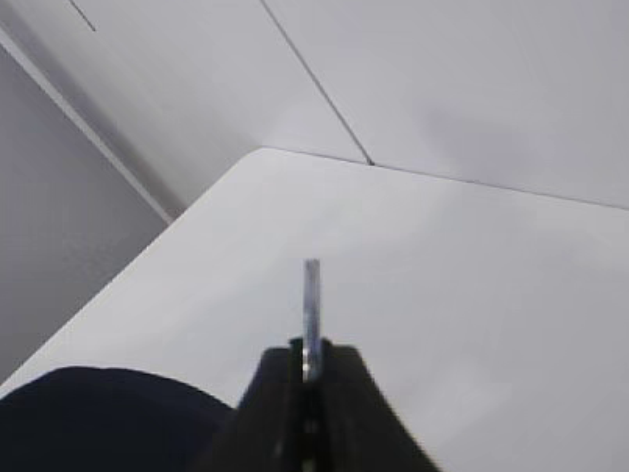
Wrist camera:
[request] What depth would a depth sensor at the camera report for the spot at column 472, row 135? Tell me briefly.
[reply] Somewhere near 47.5cm.
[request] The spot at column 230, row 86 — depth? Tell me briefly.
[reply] About 68.7cm.
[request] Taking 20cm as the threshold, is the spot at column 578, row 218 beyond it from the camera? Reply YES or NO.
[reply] YES
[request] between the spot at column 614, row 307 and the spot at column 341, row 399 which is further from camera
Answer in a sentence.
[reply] It would be the spot at column 614, row 307.
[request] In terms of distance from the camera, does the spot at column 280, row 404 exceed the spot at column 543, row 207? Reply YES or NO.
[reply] NO
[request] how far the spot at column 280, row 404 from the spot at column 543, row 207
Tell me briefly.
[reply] approx 38.2cm
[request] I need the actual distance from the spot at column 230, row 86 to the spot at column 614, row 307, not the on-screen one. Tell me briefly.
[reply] 42.2cm or so.
